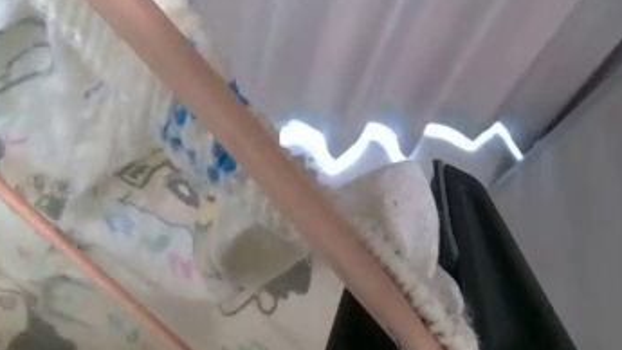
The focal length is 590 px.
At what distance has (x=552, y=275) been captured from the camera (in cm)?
128.0

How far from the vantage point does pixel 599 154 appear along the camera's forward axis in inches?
46.53

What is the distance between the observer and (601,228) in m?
1.178

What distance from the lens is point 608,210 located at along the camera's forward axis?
1.164 meters

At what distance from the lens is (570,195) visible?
4.095 ft
